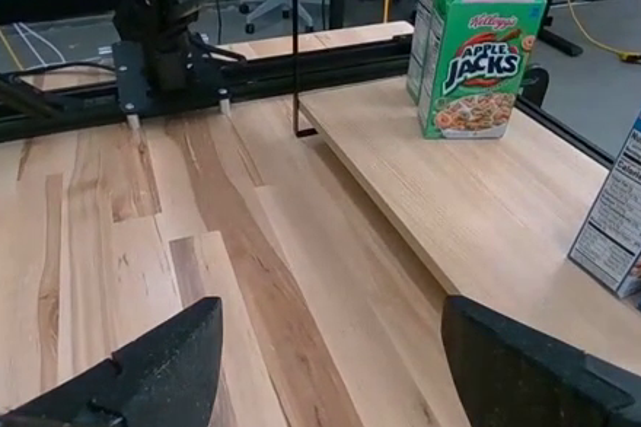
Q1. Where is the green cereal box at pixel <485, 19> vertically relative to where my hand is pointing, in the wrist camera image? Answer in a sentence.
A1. In the tool frame, the up-or-down offset from the tool line to the green cereal box at pixel <485, 19> is 0.081 meters up.

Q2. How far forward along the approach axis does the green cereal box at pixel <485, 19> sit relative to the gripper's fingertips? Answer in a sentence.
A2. The along-axis distance from the fingertips to the green cereal box at pixel <485, 19> works out to 0.290 meters.

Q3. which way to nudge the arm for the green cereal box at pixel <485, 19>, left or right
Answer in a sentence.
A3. The green cereal box at pixel <485, 19> is positioned to the gripper's right.

